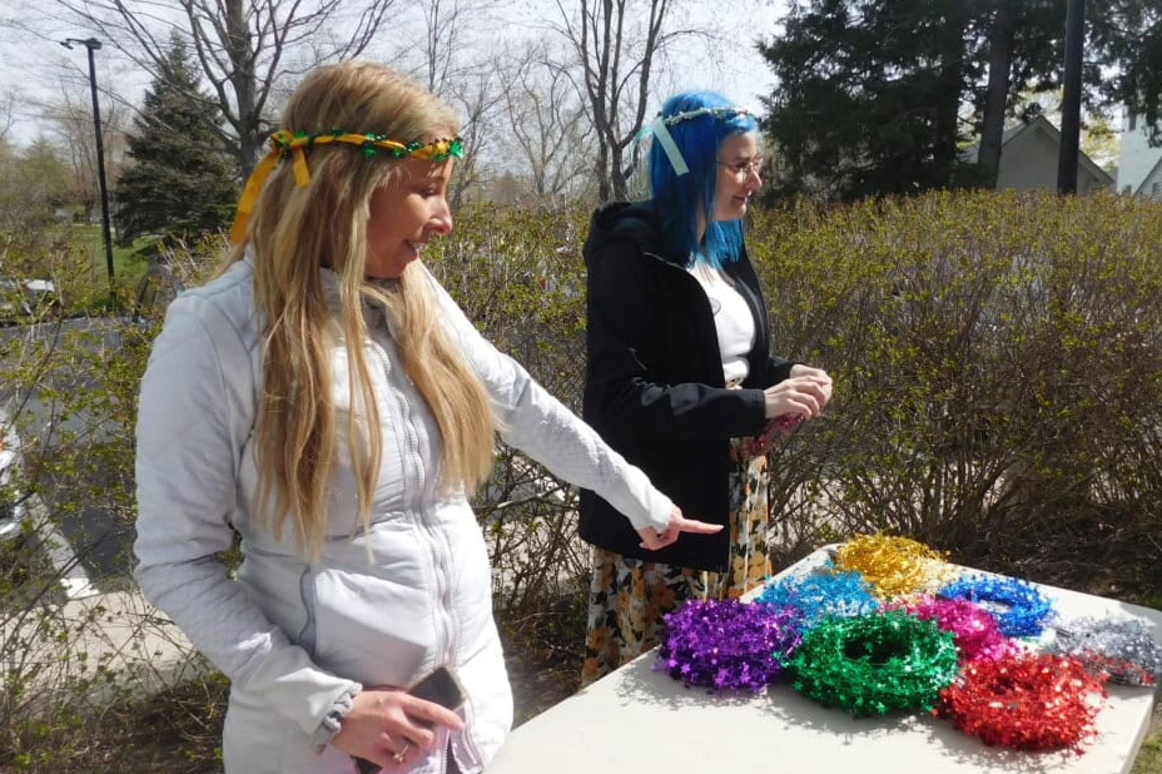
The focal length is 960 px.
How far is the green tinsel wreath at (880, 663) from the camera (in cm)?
185.9
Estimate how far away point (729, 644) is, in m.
1.92
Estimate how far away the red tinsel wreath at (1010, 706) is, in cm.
174.8
